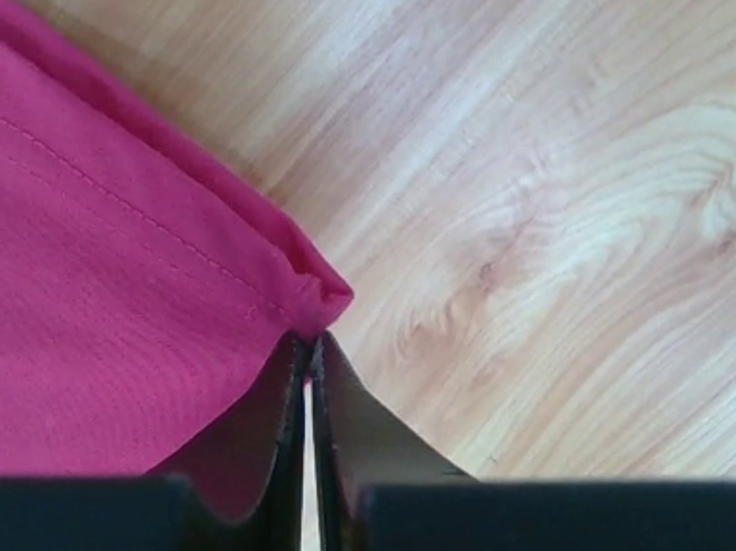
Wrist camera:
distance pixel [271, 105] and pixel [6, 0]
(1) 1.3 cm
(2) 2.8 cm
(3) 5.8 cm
(3) 5.8 cm
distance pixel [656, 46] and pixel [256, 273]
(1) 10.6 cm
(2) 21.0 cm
(1) 10.6 cm
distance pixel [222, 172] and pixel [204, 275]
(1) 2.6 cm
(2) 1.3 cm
(1) 2.6 cm
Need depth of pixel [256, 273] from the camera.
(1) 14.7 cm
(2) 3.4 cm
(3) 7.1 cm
(1) 14.7 cm
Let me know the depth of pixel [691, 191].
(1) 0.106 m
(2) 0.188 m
(2) 0.188 m
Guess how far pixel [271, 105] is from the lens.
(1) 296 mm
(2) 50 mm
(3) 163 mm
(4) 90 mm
(3) 163 mm
